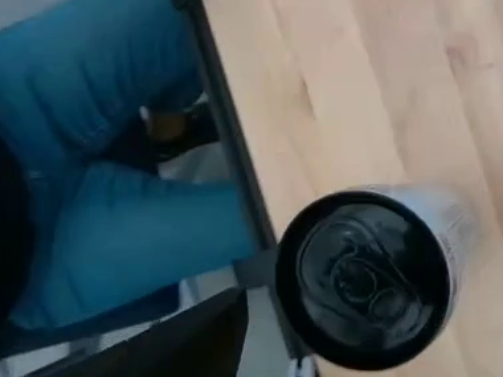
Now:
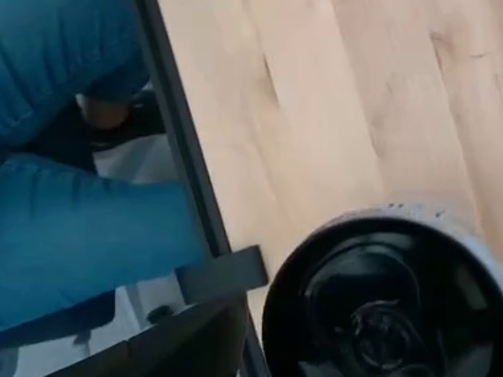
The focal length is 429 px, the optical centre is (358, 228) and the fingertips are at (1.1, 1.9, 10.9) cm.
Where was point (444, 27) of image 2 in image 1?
[458, 42]
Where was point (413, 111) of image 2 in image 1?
[432, 117]
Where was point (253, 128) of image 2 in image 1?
[293, 136]
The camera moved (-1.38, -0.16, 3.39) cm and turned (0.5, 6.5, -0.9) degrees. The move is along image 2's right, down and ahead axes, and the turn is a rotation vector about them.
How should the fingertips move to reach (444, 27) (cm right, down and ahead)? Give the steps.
In image 1: (458, 42)
Lens distortion: small
Corrected for the turn = (458, 42) rotated by (-0.5, -6.5, 0.9) degrees = (410, 51)
Shift in x = 410 - 444 = -34 px
Pixels from centre = 410 - 358 = 52 px
Depth = (focal length × move right - pixels from centre × move ahead) / shift = (429 × (-1.38) - 52 × 3.39) / (-34) = (-592.02 - 176.28) / (-34) = -768.3 / (-34) = 22.6 cm
Right of the camera = (x - centre x) × depth / focal length = (444 - 358) × 22.6 / 429 = 4.5 cm
Down from the camera = (y - centre y) × depth / focal length = (27 - 228) × 22.6 / 429 = -10.6 cm
Offset = (right, down, depth) - fingertips = (4.5, -10.6, 22.6) - (1.1, 1.9, 10.9) = (3.4, -12.5, 11.7) cm
Would the fingertips close on that exact spot? no
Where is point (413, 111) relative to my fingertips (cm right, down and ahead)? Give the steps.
In image 1: (432, 117)
Lens distortion: small
Corrected for the turn = (432, 117) rotated by (-0.5, -6.5, 0.9) degrees = (384, 123)
Shift in x = 384 - 413 = -29 px
Pixels from centre = 384 - 358 = 26 px
Depth = (focal length × move right - pixels from centre × move ahead) / shift = (429 × (-1.38) - 26 × 3.39) / (-29) = (-592.02 - 88.14) / (-29) = -680.16 / (-29) = 23.5 cm
Right of the camera = (x - centre x) × depth / focal length = (413 - 358) × 23.5 / 429 = 3.0 cm
Down from the camera = (y - centre y) × depth / focal length = (111 - 228) × 23.5 / 429 = -6.4 cm
Offset = (right, down, depth) - fingertips = (3.0, -6.4, 23.5) - (1.1, 1.9, 10.9) = (1.9, -8.3, 12.6) cm
Would the fingertips close on that exact spot? no
